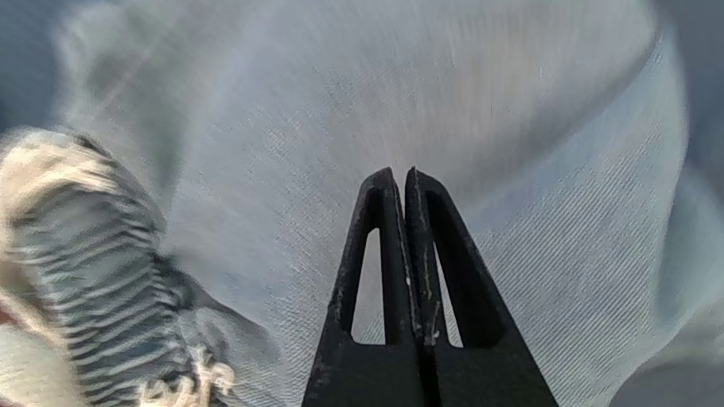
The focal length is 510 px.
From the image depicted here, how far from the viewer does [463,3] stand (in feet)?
0.65

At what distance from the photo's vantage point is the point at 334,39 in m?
0.20

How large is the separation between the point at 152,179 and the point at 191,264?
1.49 inches

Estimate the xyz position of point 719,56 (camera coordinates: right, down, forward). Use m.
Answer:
(0.148, -0.061, 0.209)

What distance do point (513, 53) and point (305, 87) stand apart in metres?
0.08

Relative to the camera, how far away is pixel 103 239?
187mm

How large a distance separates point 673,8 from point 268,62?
16.9 centimetres

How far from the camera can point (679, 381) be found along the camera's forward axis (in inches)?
9.29

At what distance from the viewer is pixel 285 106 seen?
209mm

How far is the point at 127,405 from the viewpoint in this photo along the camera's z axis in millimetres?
191

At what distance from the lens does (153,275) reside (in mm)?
200

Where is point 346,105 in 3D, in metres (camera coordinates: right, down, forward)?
(-0.006, -0.040, 0.210)

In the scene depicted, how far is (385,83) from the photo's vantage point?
0.683ft

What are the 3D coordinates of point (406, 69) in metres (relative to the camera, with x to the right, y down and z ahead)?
(0.018, -0.054, 0.207)

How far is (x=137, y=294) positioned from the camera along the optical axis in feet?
0.64

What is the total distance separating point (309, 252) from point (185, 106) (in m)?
0.08

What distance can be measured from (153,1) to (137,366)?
0.15 m

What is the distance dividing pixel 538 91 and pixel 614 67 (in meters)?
0.03
